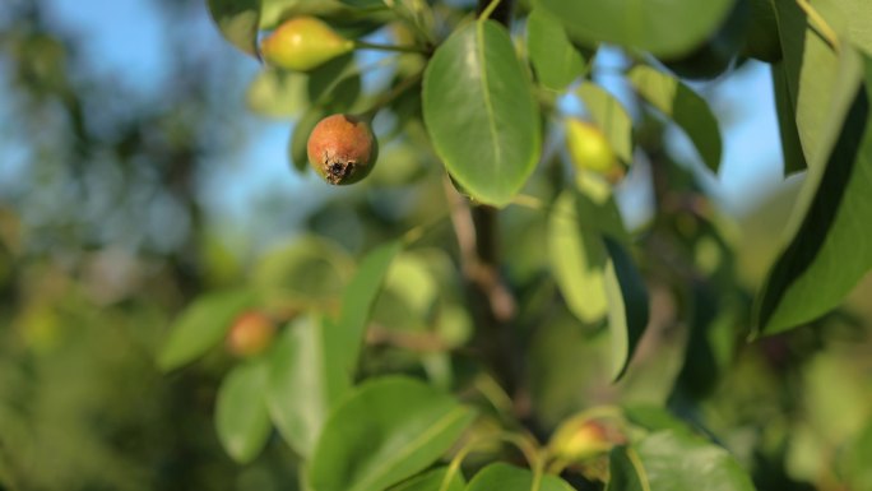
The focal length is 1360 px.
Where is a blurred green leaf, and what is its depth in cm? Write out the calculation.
Position in the image: (826, 216)
Endpoints: (796, 325), (870, 60)
Span in pixels = √((870 − 796)² + (325 − 60)²) = 275 px
Actual span ≈ 7.3 cm
Depth = focal length × actual span ÷ span in pixels = 1360 × 7.3 ÷ 275 = 36.1 cm
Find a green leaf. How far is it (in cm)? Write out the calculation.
Position in the image: (482, 112)
Endpoints: (465, 24), (500, 204)
Span in pixels = √((500 − 465)² + (204 − 24)²) = 183 px
Actual span ≈ 5.4 cm
Depth = focal length × actual span ÷ span in pixels = 1360 × 5.4 ÷ 183 = 40.1 cm
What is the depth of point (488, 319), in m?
0.592
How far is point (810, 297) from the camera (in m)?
0.367
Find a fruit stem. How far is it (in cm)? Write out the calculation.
Position in the image: (389, 47)
Endpoints: (355, 43), (427, 51)
Span in pixels = √((427 − 355)² + (51 − 43)²) = 72 px
Actual span ≈ 2.4 cm
Depth = focal length × actual span ÷ span in pixels = 1360 × 2.4 ÷ 72 = 45.3 cm
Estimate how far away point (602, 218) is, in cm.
52.3
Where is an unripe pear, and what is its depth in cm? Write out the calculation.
Position in the image: (304, 45)
Endpoints: (260, 49), (352, 41)
Span in pixels = √((352 − 260)² + (49 − 41)²) = 92 px
Actual span ≈ 3.0 cm
Depth = focal length × actual span ÷ span in pixels = 1360 × 3.0 ÷ 92 = 44.3 cm
